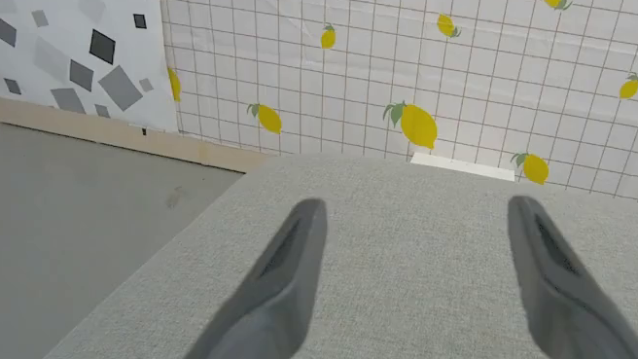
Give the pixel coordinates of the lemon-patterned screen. <459, 42>
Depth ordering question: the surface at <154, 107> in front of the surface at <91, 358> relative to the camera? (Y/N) N.
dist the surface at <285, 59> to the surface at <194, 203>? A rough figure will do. 15 in.
